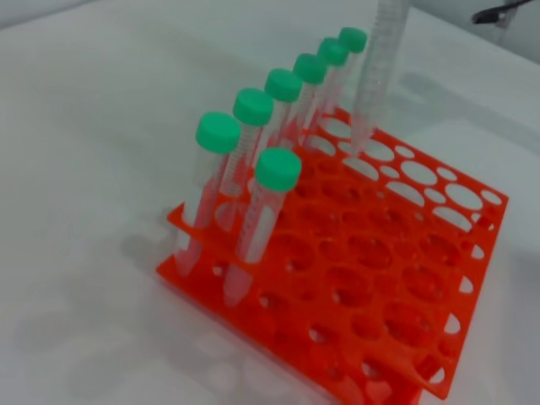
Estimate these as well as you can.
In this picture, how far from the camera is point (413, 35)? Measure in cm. Point (413, 35) sits about 75.2 cm away.
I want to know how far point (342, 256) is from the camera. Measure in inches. Looks like 11.5 in.
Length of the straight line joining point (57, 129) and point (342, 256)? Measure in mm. Around 231 mm, point to point.
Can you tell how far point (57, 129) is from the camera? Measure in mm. 381 mm, roughly.
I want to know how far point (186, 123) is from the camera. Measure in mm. It's 433 mm away.
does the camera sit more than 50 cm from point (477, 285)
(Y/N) N
